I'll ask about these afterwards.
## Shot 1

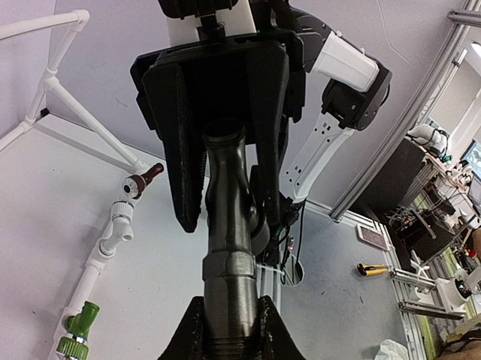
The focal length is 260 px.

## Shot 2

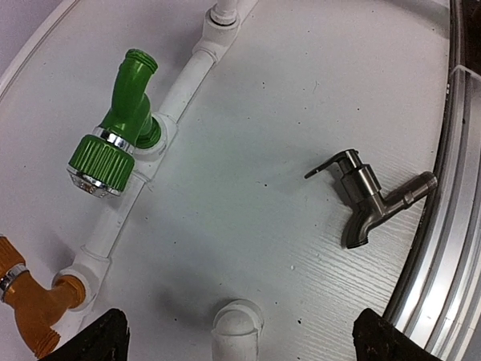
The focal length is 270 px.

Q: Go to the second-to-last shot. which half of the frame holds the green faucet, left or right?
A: Left.
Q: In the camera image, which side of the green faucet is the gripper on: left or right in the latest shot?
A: Right.
